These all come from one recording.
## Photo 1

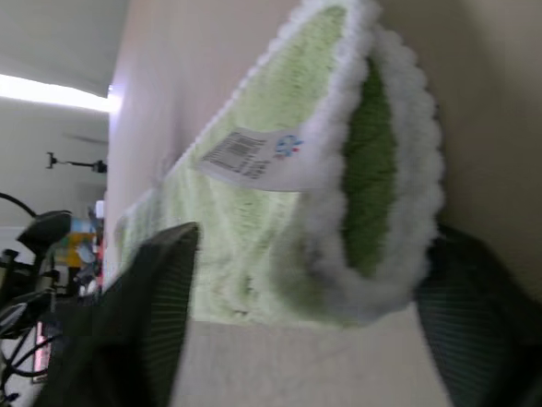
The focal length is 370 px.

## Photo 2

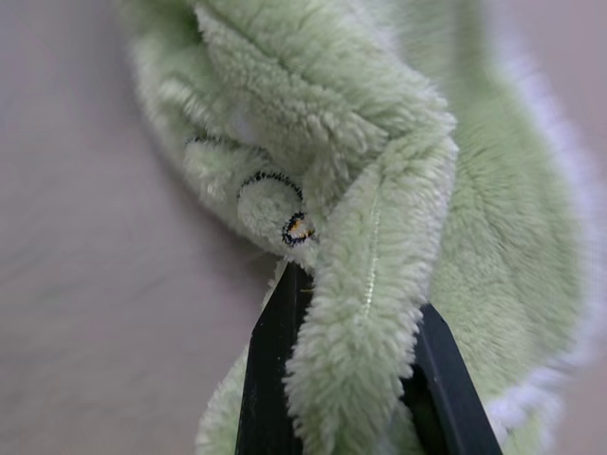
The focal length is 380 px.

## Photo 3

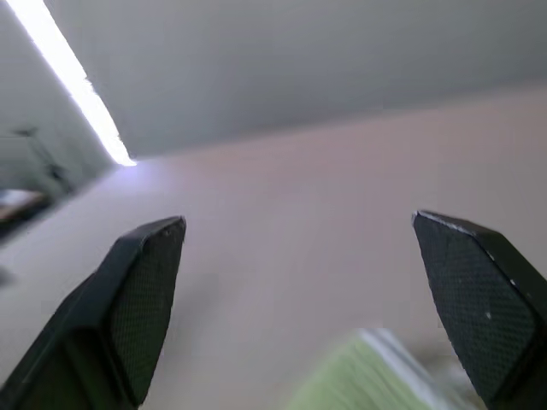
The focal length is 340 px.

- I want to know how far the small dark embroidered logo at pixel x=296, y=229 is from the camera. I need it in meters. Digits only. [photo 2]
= 0.071
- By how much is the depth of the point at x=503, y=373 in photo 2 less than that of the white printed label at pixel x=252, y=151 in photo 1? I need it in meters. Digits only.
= 0.025
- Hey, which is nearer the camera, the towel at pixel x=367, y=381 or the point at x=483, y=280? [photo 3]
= point at x=483, y=280
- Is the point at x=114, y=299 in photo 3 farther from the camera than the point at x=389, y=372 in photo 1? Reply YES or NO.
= NO
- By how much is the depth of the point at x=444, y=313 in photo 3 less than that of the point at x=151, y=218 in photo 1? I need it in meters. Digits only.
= 0.219
